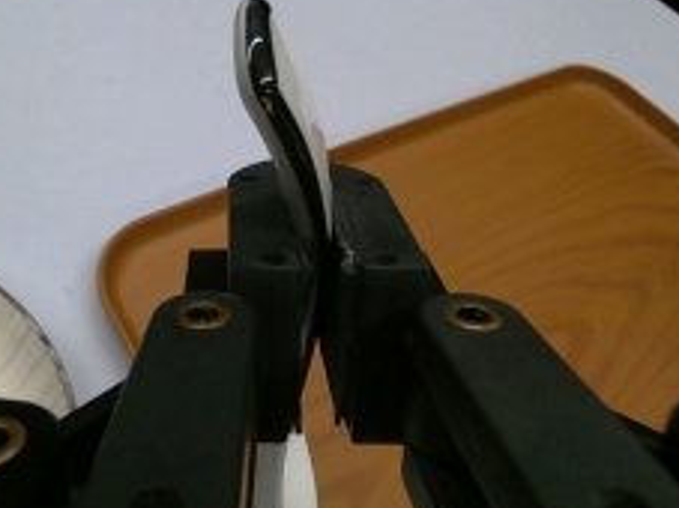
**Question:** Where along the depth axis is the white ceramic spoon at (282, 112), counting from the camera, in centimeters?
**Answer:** About 8.6cm

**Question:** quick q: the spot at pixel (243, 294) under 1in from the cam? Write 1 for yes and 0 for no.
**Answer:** 0

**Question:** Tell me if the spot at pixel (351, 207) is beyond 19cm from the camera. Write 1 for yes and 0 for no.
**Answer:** 0

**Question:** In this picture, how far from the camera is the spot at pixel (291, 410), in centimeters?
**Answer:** About 8.9cm

